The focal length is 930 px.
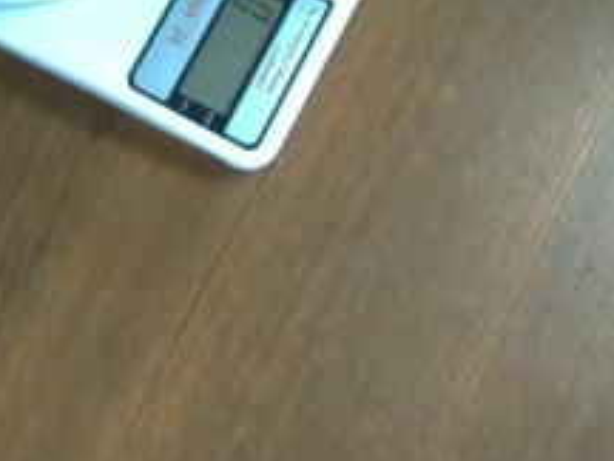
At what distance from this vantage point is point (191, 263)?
0.353 m

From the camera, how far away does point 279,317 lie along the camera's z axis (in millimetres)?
352

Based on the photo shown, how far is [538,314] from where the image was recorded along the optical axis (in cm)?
35.8

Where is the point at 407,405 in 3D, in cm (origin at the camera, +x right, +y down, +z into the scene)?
(3.6, 6.4, 34.9)

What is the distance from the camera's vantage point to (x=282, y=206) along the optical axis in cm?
35.9

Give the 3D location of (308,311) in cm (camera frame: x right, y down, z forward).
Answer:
(0.0, 3.0, 35.3)

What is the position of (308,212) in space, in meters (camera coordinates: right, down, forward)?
(0.000, -0.007, 0.359)

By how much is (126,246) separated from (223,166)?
0.049m

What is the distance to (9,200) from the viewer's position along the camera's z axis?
353mm

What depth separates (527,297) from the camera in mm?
359

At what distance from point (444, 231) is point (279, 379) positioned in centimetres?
8.4

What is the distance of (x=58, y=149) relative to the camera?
0.358 meters

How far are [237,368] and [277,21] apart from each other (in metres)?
0.133

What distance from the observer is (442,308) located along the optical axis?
1.167 ft

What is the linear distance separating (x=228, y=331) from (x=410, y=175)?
0.304 feet

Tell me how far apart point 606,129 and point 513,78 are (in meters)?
0.041

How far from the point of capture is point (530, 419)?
0.351 m
